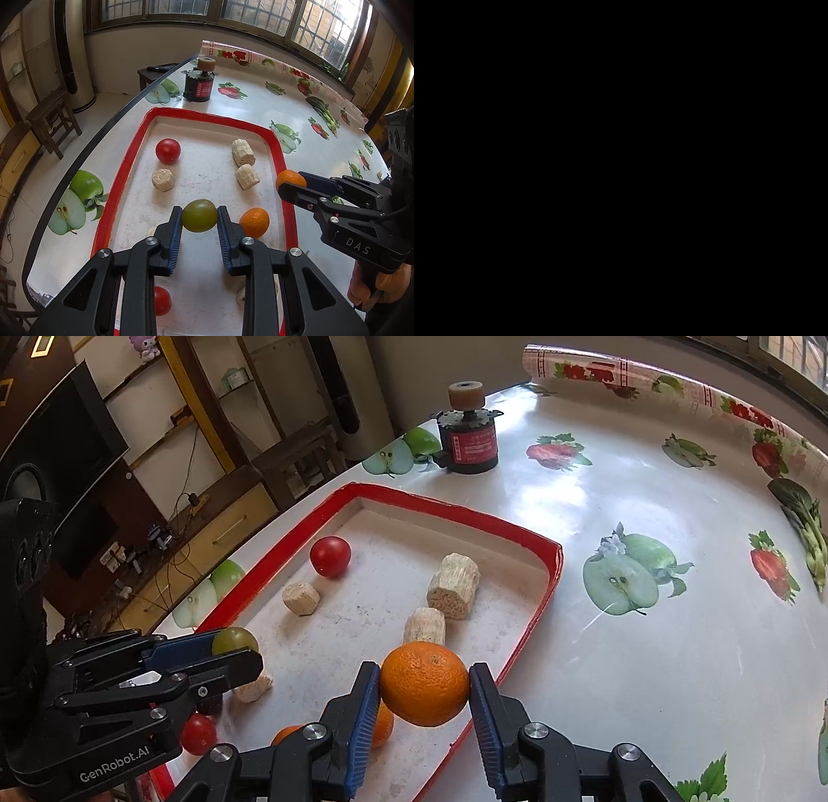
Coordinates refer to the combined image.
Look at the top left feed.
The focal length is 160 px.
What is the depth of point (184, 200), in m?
0.184
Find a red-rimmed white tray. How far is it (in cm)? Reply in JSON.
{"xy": [124, 165], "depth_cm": 16.9}
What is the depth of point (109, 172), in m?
0.184
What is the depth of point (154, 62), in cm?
121.1
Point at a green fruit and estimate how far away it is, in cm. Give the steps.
Pixel: (199, 215)
Edge pixels: (199, 198), (199, 232)
Span in pixels = 232 - 198 = 34 px
Physical span ≈ 2.5 cm
Distance = focal length · physical span / span in pixels = 160 · 2.5 / 34 = 11.8 cm
